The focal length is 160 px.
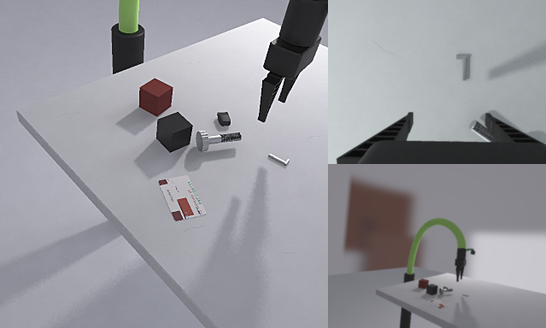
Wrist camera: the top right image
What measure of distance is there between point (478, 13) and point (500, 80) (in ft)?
0.33

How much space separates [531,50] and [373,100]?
0.804ft

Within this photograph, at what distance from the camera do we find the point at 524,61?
0.24 meters

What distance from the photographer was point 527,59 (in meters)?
0.24

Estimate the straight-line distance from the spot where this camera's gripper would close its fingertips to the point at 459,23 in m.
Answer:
0.14

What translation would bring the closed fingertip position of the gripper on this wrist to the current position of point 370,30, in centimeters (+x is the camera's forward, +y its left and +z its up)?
(6.1, 10.8, 11.2)

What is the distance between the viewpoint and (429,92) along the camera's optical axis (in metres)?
0.25

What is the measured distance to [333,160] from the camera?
0.872 feet

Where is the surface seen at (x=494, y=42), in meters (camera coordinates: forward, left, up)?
(0.234, -0.083, 0.057)

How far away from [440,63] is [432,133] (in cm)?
10.9

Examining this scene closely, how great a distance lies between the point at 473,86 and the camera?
244 mm

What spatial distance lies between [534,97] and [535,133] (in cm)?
5.7

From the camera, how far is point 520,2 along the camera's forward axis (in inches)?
8.88

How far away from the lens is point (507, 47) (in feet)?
0.77

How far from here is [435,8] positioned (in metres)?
0.23

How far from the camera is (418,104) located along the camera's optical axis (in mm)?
250

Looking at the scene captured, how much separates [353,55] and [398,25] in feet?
0.26

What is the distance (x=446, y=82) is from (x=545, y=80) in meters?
0.15

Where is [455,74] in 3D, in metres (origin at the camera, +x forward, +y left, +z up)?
(0.242, -0.027, 0.011)

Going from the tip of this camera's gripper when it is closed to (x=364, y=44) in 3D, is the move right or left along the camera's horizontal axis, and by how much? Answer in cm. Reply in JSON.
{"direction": "left", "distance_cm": 11.7}

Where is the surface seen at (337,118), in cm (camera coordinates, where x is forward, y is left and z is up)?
(25.5, 15.4, -5.6)
